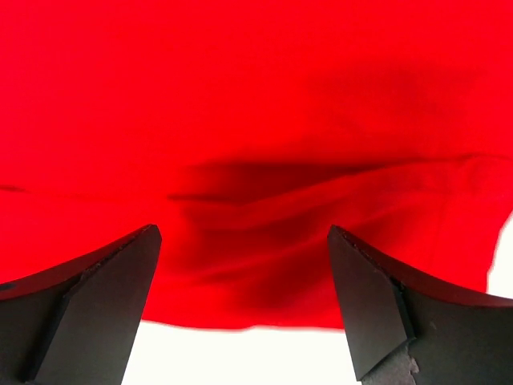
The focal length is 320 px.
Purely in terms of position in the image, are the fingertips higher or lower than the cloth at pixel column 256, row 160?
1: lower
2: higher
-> 1
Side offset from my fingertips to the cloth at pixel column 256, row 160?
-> 0.6 centimeters right
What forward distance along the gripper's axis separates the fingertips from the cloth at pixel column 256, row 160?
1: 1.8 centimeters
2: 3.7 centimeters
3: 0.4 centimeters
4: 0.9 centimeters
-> 2
